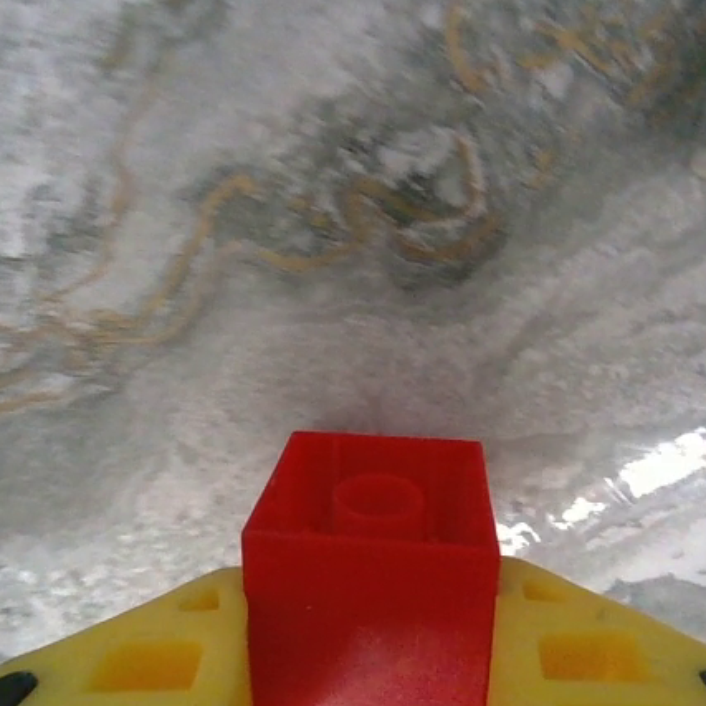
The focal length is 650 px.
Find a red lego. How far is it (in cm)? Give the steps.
Position in the image: (392, 584)
Edges: (245, 593), (496, 593)
Size in pixels = 496 - 245 = 251 px
Real size ≈ 3.1 cm
Distance from the camera = focal length * real size / size in pixels = 650 * 3.1 / 251 = 8.0 cm
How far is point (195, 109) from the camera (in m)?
0.102
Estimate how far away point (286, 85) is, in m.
0.099
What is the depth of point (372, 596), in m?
0.078
